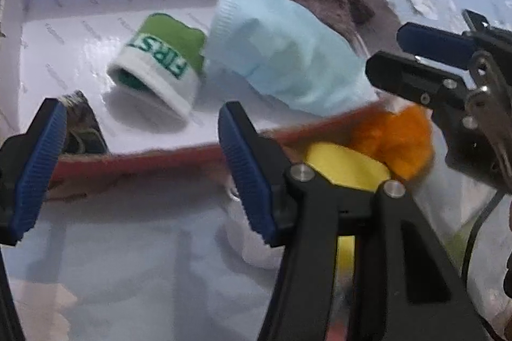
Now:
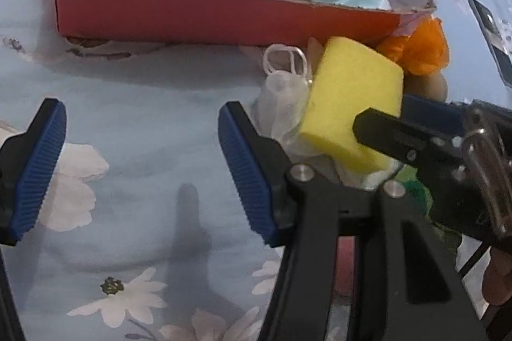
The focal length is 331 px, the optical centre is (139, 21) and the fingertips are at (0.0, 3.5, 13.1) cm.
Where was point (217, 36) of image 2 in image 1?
[175, 165]
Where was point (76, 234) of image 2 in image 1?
out of view
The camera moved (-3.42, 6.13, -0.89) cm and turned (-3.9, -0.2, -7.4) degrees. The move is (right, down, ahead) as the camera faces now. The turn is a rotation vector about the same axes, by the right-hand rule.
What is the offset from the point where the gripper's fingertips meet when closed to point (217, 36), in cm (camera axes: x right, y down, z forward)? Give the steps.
Same point in image 1: (175, 165)
Lens distortion: too large to triangulate
Estimated depth ≈ 18.0 cm
Right of the camera = (x - centre x) * depth / focal length = (217 - 139) * 18.0 / 331 = 4.2 cm
Down from the camera = (y - centre y) * depth / focal length = (36 - 21) * 18.0 / 331 = 0.8 cm
Offset = (right, down, depth) - fingertips = (4.2, 0.8, 18.0) - (0.0, 3.5, 13.1) = (4.2, -2.7, 4.9) cm
Between the fingers? no
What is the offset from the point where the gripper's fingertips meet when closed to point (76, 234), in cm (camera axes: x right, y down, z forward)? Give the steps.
Same point in image 1: out of view, so can't triangulate
Estimated depth ≈ 11.8 cm
Right of the camera ≈ -2.7 cm
Down from the camera ≈ 9.1 cm
Offset = (right, down, depth) - fingertips = (-2.7, 9.1, 11.8) - (0.0, 3.5, 13.1) = (-2.7, 5.6, -1.3) cm
Between the fingers? no
